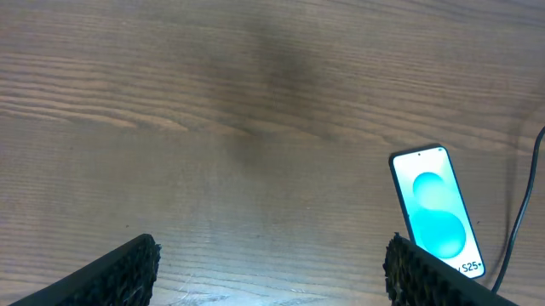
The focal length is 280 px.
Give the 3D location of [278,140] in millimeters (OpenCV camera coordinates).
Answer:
(5, -15, 335)

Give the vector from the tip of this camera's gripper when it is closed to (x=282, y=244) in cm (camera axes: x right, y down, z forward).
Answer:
(1.0, 6.9, 21.6)

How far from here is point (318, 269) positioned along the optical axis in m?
0.309

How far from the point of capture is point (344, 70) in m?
0.361

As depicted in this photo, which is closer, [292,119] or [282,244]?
[282,244]

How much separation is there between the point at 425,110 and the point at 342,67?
4.77 inches

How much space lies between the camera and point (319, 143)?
338mm

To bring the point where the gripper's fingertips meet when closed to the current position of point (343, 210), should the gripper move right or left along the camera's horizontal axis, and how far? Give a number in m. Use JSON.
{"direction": "right", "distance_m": 0.082}

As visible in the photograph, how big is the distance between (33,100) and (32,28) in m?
0.096

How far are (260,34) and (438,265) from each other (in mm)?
350

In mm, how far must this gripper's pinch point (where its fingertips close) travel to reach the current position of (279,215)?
226

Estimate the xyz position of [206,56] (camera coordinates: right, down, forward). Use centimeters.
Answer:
(-8.6, -12.3, 34.9)

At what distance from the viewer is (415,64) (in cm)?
37.2

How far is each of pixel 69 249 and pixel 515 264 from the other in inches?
20.07

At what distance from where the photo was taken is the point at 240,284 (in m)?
0.300

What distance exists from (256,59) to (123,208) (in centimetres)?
23.8

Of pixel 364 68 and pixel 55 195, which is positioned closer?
pixel 55 195

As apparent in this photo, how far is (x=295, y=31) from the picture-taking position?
14.42 inches

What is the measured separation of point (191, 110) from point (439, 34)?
1.166ft

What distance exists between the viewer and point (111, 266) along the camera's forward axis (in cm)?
7.1

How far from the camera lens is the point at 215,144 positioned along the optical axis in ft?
1.076

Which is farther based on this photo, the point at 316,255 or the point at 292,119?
the point at 292,119

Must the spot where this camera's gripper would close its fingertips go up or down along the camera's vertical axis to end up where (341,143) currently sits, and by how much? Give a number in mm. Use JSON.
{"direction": "up", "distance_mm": 46}

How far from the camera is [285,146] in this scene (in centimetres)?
33.4

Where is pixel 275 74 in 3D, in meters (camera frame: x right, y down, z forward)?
(0.001, -0.101, 0.352)
